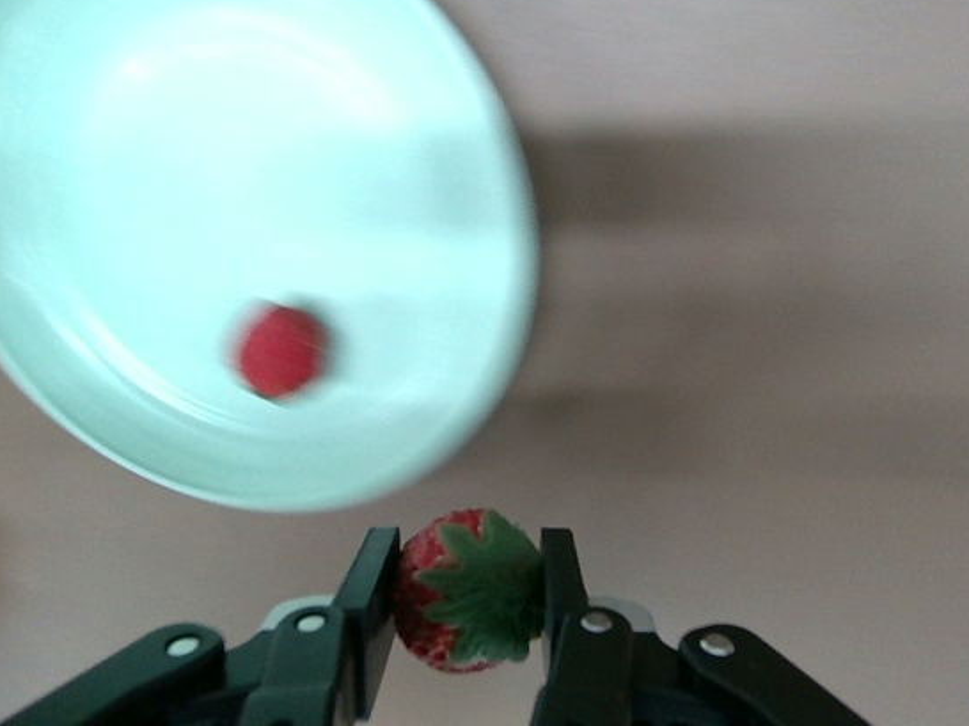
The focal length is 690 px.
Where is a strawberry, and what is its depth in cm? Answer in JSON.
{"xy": [464, 588], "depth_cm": 13.8}
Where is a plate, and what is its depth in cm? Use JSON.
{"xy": [149, 105], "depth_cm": 21.7}
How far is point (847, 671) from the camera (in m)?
0.259
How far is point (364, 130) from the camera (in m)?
0.210
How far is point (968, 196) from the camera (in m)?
0.197
